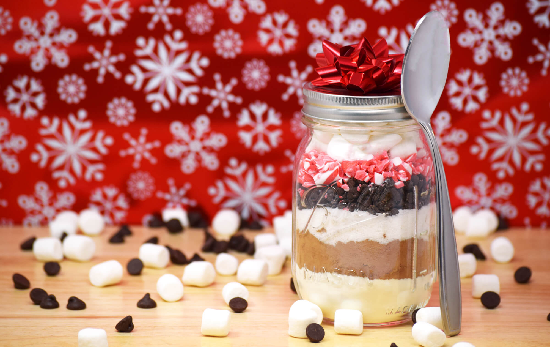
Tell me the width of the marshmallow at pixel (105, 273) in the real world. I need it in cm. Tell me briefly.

Measured across, the marshmallow at pixel (105, 273) comes to 1.5 cm.

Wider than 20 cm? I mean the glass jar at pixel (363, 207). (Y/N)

N.

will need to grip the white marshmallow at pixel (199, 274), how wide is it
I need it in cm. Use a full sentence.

To grasp the white marshmallow at pixel (199, 274), the gripper must open about 1.6 cm.

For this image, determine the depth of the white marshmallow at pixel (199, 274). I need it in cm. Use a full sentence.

In this image, the depth of the white marshmallow at pixel (199, 274) is roughly 55.8 cm.

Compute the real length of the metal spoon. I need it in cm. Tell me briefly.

The estimated length of the metal spoon is 17.4 cm.

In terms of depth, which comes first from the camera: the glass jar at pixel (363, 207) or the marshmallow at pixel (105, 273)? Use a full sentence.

Weighing the glass jar at pixel (363, 207) against the marshmallow at pixel (105, 273) for camera distance, the nearer is the glass jar.

